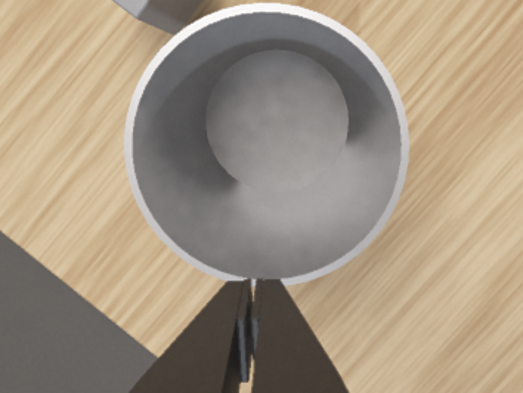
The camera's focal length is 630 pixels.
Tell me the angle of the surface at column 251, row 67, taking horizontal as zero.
0 deg.
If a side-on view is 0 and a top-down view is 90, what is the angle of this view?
80 deg.
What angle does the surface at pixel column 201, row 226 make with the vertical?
0 deg.
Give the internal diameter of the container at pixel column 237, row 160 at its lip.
9.9 cm.
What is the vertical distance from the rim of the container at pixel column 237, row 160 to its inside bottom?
17.3 cm.
